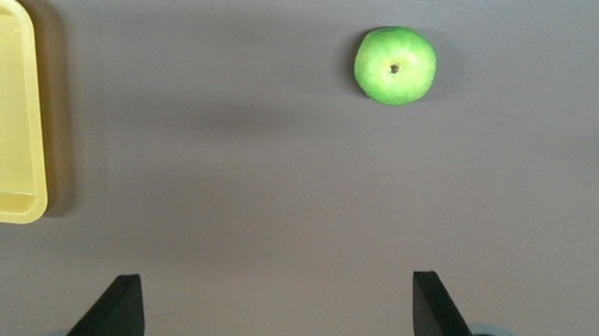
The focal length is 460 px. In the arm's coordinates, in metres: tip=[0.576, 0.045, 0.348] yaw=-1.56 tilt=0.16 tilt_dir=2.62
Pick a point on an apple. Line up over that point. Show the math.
Apple: at (396, 61)
Going straight down, the gripper lands at: (320, 88)
Offset right in the image: about 0.072 m
Offset up in the image: about 0.038 m
Image right, in the arm's axes = (cos(yaw), sin(yaw)) = (cos(-1.56), sin(-1.56)) = (0.011, -1.000)
Image up, in the arm's axes = (-sin(yaw), cos(yaw)) = (1.000, 0.011)
Move = offset right * image right + offset up * image up = 0.072 * (0.011, -1.000) + 0.038 * (1.000, 0.011) = (0.039, -0.072) m
New position = tip + move = (0.576, 0.045) + (0.039, -0.072) = (0.615, -0.027) m
Length of the move = sqrt(0.039^2 + (-0.072)^2) = 0.082 m
Already lined up (within 0.02 m)? 0.082 >= 0.02, so no
